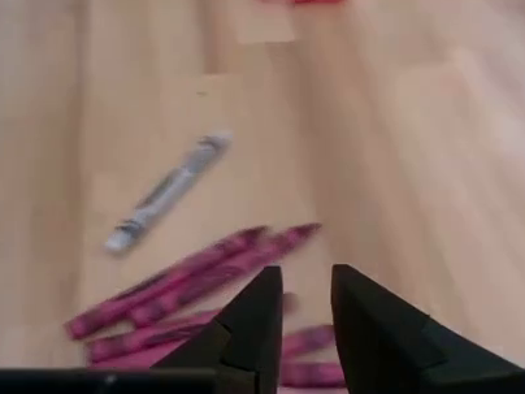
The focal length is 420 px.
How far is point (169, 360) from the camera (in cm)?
6.0
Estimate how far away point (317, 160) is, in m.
0.224
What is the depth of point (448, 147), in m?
0.236
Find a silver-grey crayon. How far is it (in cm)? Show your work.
Location: (165, 194)
Endpoints: (110, 250), (224, 132)
Apparent size = sqrt((224 - 110)**2 + (250 - 132)**2) = 164 px
True size ~ 8.5 cm
Depth = focal length * true size / apparent size = 420 * 8.5 / 164 = 21.8 cm
